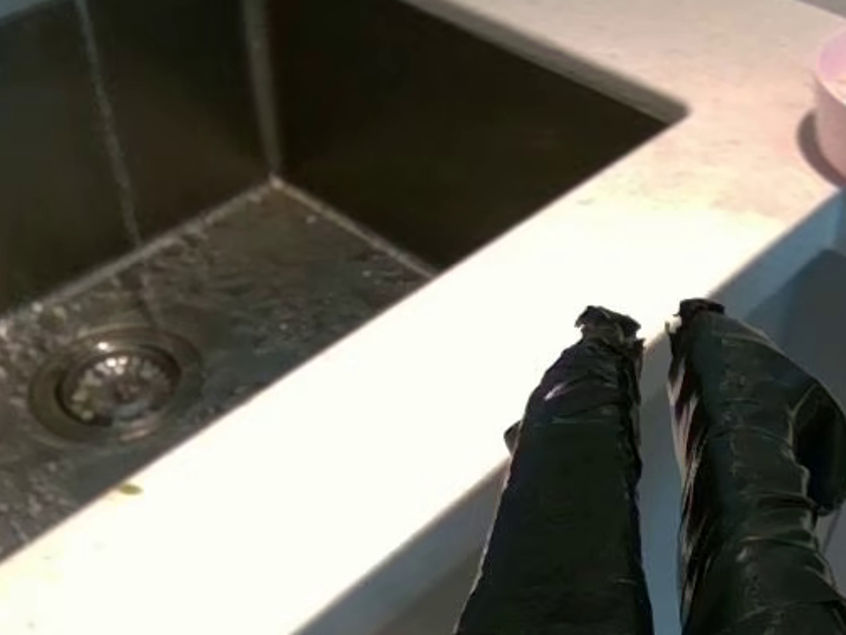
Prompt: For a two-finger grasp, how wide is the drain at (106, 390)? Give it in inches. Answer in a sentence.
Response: A grasp on the drain at (106, 390) requires a jaw opening of about 4.3 in.

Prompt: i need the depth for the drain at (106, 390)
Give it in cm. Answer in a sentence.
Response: The camera sees the drain at (106, 390) at a depth of 74.4 cm.

